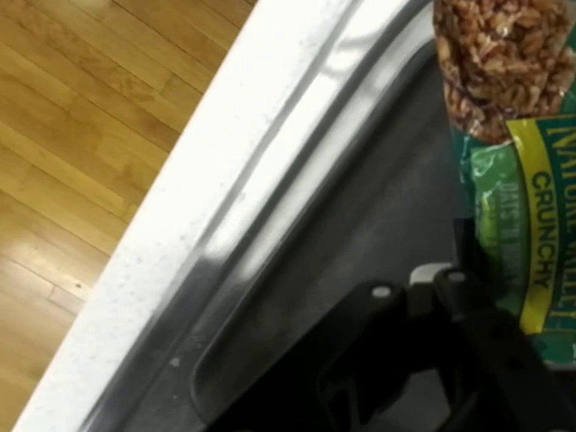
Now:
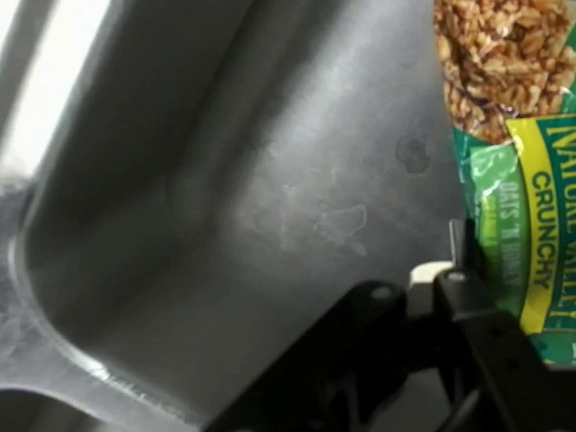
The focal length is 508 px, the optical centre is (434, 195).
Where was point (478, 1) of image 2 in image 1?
moved
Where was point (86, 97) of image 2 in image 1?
[243, 302]
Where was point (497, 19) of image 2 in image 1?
moved
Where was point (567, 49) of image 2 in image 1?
moved
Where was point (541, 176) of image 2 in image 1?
moved
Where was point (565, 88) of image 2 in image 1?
moved
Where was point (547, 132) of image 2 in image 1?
moved
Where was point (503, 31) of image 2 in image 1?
moved
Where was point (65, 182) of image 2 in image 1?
[219, 337]
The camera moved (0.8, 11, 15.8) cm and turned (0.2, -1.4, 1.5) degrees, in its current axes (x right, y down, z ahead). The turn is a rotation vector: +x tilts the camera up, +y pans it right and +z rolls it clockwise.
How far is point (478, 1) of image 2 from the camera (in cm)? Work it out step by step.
Same point in image 1: it moved, so can't triangulate
Depth by eye ~ 12.6 cm
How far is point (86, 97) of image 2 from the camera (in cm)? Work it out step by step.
Same point in image 1: (243, 302)
Lens distortion: small
With the camera's turn undone = (243, 302) rotated by (-0.2, 1.4, -1.5) degrees = (260, 308)
Parallax in y = 308 - 97 = 211 px
Pixels from centre = 308 - 195 = 113 px
Depth = (focal length * move down - pixels from centre * move ahead) / parallax = (508 * 11 - 113 * 15.8) / 211 = (5588 - 1785.4) / 211 = 3802.6 / 211 = 18.0 cm
